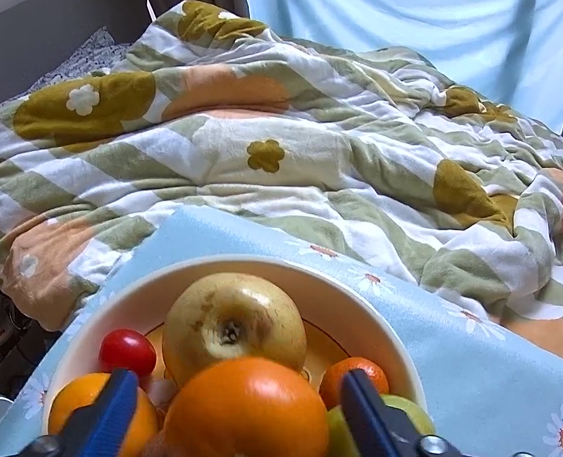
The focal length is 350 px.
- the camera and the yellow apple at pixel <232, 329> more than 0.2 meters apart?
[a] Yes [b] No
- b
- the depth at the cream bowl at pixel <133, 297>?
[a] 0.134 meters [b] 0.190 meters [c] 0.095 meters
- b
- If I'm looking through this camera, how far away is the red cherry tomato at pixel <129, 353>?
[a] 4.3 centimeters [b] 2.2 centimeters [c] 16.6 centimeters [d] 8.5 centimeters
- c
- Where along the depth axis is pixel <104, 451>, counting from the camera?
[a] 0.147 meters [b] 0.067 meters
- b
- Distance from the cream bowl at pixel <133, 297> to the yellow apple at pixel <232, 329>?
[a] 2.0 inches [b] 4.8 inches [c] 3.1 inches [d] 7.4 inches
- c
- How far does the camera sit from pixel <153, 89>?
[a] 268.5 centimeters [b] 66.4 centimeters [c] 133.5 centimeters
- b
